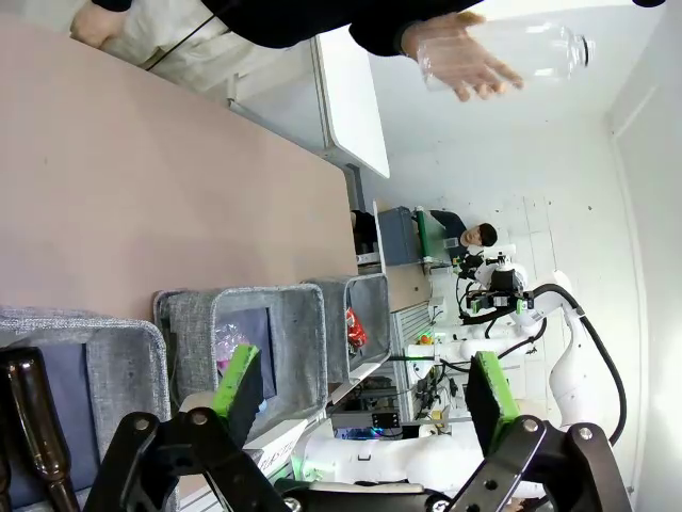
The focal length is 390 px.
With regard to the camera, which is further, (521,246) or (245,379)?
(521,246)

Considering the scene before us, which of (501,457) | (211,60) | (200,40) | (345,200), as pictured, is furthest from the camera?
(345,200)

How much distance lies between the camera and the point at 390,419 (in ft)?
6.858

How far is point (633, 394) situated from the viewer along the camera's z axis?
2496 millimetres

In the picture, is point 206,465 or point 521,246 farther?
point 521,246

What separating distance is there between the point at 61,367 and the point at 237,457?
1.167ft

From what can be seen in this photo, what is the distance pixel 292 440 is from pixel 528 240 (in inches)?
118.47

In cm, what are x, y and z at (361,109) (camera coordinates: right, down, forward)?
(8.1, -58.9, 142.0)

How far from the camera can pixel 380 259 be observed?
205.4cm

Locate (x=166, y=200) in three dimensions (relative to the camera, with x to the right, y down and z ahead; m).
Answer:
(-0.243, -0.086, 0.499)

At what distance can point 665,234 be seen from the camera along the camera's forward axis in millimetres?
2052

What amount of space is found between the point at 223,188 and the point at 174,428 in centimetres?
57.0

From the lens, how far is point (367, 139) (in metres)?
1.408

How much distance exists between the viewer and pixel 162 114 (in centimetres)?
50.0

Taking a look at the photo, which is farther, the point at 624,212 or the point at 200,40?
the point at 624,212

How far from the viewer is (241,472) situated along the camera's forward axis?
7.9 cm

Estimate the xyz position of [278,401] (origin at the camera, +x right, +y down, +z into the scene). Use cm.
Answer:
(-10.9, 24.5, 64.2)

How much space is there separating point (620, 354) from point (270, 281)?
320.1 cm

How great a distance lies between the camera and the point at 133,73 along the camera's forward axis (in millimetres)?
448

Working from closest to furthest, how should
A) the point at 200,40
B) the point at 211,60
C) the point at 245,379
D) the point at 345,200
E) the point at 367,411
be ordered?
the point at 245,379
the point at 200,40
the point at 211,60
the point at 345,200
the point at 367,411

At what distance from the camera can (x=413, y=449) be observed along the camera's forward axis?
2.862 ft

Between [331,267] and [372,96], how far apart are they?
0.986m

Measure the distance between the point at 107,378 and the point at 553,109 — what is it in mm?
3210
